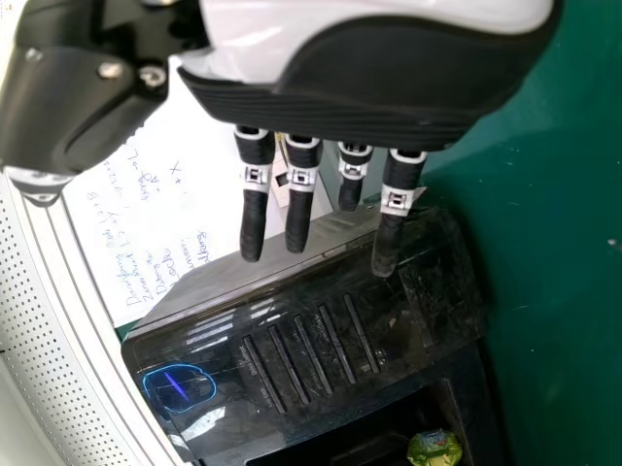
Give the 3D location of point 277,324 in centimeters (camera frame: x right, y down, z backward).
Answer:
(-3.0, 7.2, -21.5)

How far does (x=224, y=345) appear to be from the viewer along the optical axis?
20.8cm

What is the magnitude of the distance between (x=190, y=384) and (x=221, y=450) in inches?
2.20

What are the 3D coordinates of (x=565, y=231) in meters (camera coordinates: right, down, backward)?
(0.130, 0.012, -0.166)

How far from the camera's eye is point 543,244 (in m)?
0.185

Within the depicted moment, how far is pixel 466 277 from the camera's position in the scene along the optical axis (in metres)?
0.242

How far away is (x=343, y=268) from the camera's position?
0.745 feet

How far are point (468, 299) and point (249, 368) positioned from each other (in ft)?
0.526

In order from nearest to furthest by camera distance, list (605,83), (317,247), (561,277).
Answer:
1. (605,83)
2. (561,277)
3. (317,247)

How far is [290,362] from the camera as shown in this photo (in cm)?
21.5

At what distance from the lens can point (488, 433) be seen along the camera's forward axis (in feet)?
0.867

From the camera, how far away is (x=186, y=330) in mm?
206

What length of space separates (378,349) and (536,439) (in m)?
0.173

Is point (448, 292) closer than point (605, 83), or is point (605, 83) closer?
point (605, 83)

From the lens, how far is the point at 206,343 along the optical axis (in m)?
0.207

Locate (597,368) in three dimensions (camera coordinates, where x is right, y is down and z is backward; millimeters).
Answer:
(161, 94, -157)

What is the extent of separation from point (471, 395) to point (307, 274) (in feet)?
0.602

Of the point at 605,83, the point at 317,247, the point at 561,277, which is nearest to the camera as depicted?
the point at 605,83

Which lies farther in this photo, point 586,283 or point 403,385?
point 403,385

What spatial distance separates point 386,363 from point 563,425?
5.82 inches

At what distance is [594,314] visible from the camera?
6.11 inches

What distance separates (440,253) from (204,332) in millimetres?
166

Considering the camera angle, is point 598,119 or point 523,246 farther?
point 523,246
